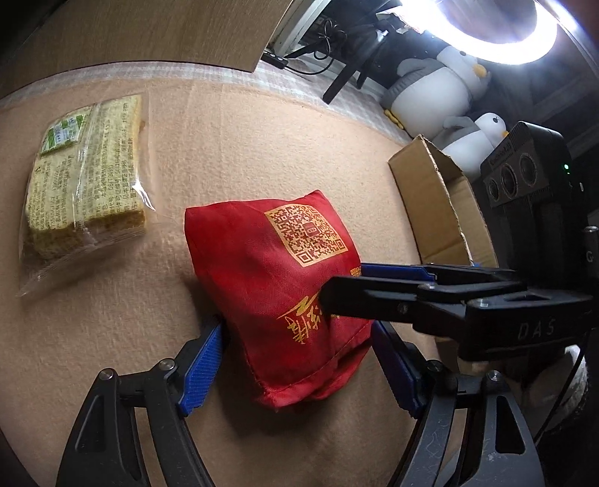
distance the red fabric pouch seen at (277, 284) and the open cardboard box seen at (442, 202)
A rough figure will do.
Approximately 9 inches.
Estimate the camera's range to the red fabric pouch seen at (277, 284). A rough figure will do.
Approximately 4 inches.
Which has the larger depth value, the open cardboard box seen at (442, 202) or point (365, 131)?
Point (365, 131).
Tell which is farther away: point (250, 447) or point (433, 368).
Point (250, 447).
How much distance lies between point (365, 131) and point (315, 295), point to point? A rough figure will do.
Approximately 12 inches.
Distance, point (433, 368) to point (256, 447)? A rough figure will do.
Approximately 4 inches.
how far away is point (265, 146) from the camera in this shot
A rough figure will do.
Approximately 7 inches.
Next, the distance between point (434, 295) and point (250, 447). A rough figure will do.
Approximately 5 inches.
